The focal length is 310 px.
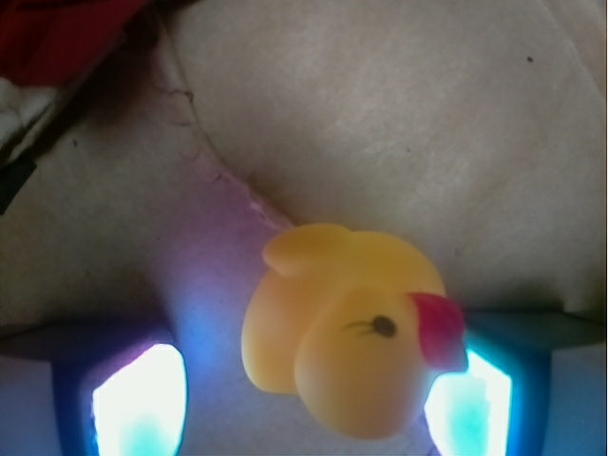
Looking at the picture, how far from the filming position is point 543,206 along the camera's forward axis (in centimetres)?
6.9

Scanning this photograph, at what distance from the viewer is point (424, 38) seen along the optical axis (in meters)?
0.06

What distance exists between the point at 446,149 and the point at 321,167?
0.091 feet

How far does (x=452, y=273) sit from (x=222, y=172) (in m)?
0.06

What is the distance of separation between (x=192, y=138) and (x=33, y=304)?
6.1cm

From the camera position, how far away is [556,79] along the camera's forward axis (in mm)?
64

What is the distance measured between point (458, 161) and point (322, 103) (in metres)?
0.03

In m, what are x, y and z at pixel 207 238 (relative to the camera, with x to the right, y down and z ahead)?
(-0.019, 0.001, 0.072)

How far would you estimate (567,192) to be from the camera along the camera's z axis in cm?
6.8

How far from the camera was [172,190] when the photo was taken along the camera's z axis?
71mm

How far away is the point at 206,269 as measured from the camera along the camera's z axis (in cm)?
7.3

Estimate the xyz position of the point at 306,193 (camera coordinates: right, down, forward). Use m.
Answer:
(0.004, -0.009, 0.070)

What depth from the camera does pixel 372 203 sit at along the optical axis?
0.07 m

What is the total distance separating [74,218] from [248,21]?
0.06 m

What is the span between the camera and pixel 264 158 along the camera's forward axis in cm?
6.9

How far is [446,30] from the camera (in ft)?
0.21

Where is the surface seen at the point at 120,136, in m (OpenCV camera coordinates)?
(-0.038, -0.022, 0.069)

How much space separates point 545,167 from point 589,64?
0.03m
